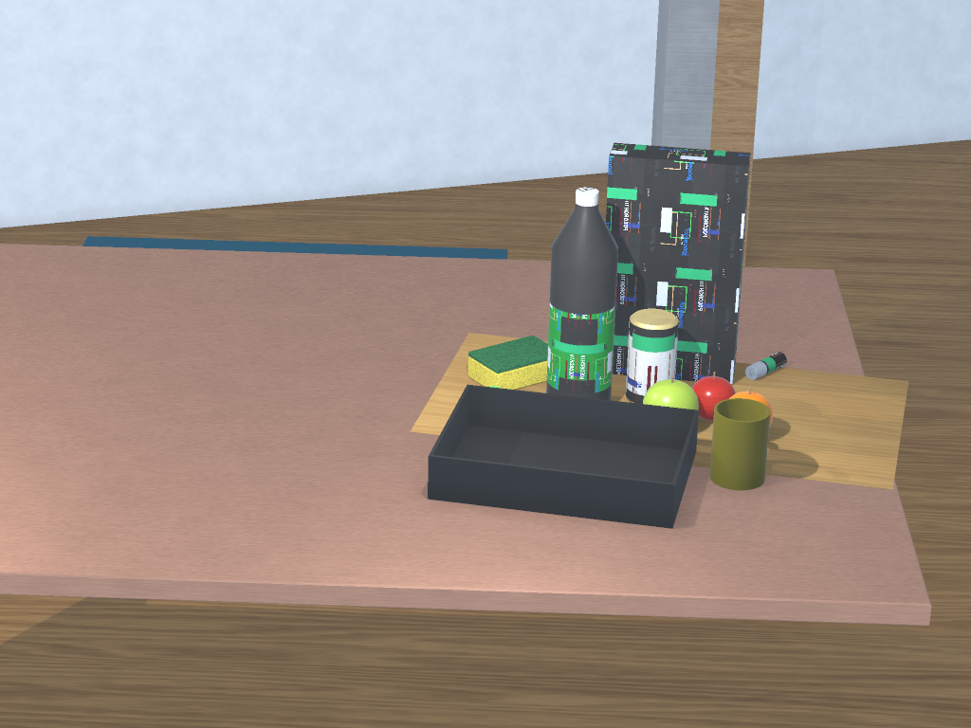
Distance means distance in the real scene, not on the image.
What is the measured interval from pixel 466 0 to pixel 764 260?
1057 millimetres

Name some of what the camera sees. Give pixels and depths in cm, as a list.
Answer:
- bin [564, 456]: 299.3 cm
- box [680, 248]: 314.6 cm

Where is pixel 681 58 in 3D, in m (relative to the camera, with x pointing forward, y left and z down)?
(4.289, -0.363, -0.567)

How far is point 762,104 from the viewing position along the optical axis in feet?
21.317

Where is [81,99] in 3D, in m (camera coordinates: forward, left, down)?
(5.869, 1.027, -0.673)

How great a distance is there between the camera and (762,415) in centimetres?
293.6

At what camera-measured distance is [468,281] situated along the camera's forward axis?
11.626 feet

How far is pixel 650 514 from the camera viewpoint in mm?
2824

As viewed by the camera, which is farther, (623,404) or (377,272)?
(377,272)

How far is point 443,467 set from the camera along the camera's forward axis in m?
2.860

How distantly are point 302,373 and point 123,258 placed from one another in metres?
0.521

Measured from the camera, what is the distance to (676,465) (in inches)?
117.15

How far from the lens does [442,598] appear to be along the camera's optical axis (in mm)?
2688

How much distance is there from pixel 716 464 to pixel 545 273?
73.2 centimetres

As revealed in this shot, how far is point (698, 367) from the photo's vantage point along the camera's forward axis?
3.212m

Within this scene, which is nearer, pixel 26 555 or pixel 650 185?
pixel 26 555

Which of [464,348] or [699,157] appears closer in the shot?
[699,157]

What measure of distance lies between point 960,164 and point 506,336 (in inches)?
138.03
